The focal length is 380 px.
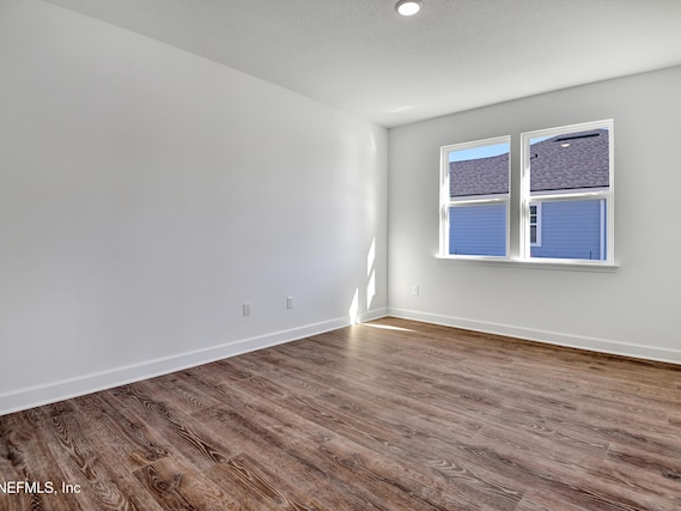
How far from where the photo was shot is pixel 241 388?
2.80 metres

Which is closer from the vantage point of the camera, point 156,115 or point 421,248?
point 156,115

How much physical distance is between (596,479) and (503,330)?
274 cm

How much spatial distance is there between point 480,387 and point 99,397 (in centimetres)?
272

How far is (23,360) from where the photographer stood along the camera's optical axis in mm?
2411

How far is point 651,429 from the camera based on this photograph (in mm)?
2265

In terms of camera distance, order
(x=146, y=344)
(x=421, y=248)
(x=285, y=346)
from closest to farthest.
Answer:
(x=146, y=344) → (x=285, y=346) → (x=421, y=248)

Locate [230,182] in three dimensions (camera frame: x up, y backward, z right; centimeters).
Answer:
(68, -352, -103)

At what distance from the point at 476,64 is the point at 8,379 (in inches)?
166

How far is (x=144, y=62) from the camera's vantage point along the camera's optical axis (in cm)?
293

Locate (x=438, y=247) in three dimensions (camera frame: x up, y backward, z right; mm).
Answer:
(108, -4922, 1258)

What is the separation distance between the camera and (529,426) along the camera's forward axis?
2281 millimetres

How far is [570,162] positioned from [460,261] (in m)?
1.56

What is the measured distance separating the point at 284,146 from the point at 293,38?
1.21 metres

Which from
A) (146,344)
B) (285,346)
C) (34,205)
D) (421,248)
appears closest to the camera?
(34,205)

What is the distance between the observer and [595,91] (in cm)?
379

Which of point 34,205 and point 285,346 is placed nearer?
point 34,205

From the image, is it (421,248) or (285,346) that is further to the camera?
(421,248)

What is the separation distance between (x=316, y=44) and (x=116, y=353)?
111 inches

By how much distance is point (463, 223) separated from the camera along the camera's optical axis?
15.7 feet

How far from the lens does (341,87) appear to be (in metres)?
3.91

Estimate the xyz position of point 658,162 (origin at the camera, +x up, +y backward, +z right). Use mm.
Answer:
(841, -3499, 2865)

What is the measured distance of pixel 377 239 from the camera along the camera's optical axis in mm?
5260
